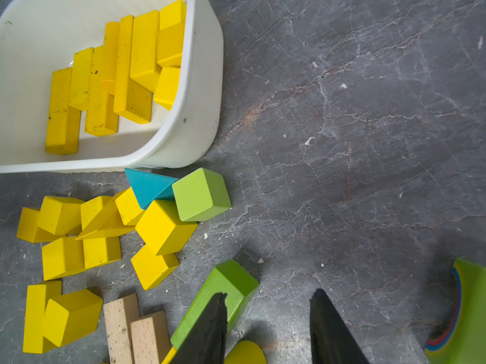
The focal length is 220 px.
From the hand's current position, the green cube at (201, 196) is to the left.
In the tool frame, the up-or-down offset from the tool line to the green cube at (201, 196) is 0.3 inches up.
Counting only the direction the gripper points, the green cube at (201, 196) is ahead of the jaw tips by 3.1 inches.
The distance between the camera and the yellow cube at (164, 232) comes out to 6.7 inches.
Taken left-right from the claw, the yellow cube at (164, 232) is located 3.1 inches to the left.
